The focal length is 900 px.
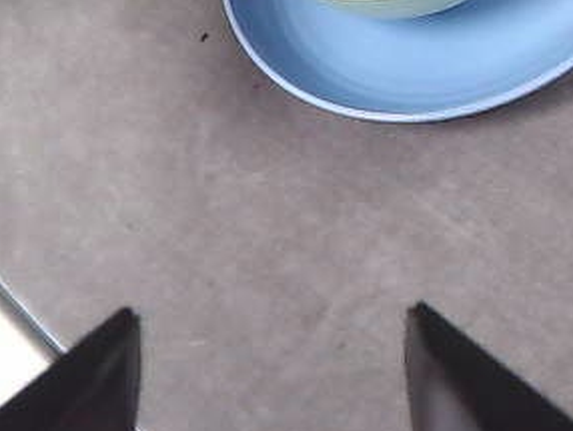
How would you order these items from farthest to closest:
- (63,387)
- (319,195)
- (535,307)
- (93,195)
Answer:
(93,195), (319,195), (535,307), (63,387)

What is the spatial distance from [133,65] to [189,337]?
143 mm

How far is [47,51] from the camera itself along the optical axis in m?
0.470

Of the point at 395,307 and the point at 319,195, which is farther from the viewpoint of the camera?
the point at 319,195

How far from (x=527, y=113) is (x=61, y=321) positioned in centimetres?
22.3

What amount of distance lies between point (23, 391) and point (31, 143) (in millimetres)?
371

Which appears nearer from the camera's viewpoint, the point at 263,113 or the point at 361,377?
the point at 361,377

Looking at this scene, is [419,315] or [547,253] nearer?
[419,315]

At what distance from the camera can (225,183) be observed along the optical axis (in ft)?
1.329

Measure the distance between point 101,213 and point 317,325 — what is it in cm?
12.2

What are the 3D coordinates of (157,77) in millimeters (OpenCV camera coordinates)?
(-64, -68, 438)

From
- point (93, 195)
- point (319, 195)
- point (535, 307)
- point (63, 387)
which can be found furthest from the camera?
point (93, 195)

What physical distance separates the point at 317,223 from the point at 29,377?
147mm

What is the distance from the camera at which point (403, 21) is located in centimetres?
39.4

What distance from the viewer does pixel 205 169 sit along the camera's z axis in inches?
16.18

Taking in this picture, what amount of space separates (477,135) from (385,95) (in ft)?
0.138

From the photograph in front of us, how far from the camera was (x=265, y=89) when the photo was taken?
41.4cm

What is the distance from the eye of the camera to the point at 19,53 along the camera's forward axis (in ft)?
1.563

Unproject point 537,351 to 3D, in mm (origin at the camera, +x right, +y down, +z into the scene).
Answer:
(90, 48, 334)

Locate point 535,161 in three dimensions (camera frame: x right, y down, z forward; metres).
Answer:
(0.098, -0.021, 0.356)

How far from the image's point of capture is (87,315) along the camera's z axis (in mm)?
409

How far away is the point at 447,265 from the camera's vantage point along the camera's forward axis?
35.6cm

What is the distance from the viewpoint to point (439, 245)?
360 millimetres
